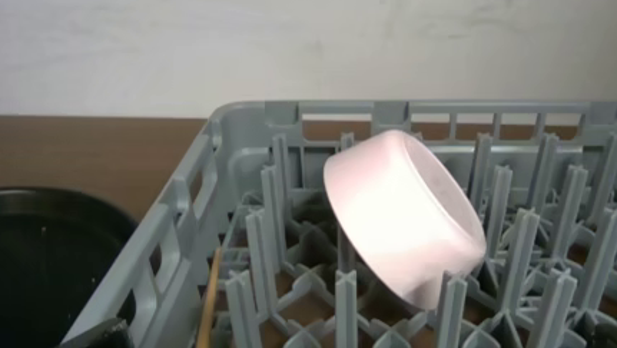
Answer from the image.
**Question:** Checking: how far is point 431,110 from my camera right now? (in millimeters)
**Answer:** 401 millimeters

**Question:** Find the depth of point 521,199. (in millimeters)
**Answer:** 417 millimeters

**Question:** Compute the depth of point 467,66 in camera coordinates. (in millimeters)
**Answer:** 577 millimeters

**Question:** What distance is there between point 508,291 and point 521,199? (in millimeters)
**Answer:** 152 millimeters

